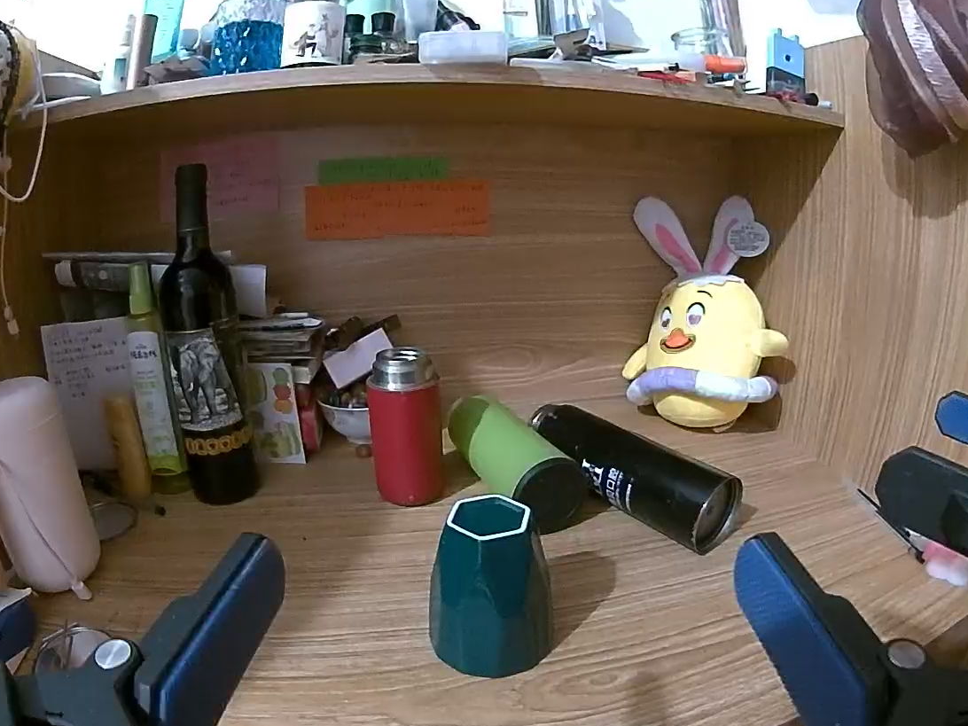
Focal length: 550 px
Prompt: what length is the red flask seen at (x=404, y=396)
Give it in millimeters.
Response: Approximately 134 mm

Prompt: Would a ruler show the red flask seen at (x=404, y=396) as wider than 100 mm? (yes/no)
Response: No

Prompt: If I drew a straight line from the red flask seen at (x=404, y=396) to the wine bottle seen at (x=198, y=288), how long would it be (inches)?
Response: Approximately 8 in

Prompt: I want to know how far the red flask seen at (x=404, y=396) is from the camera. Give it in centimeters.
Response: Approximately 42 cm

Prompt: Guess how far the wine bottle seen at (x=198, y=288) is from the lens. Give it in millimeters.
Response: Approximately 387 mm

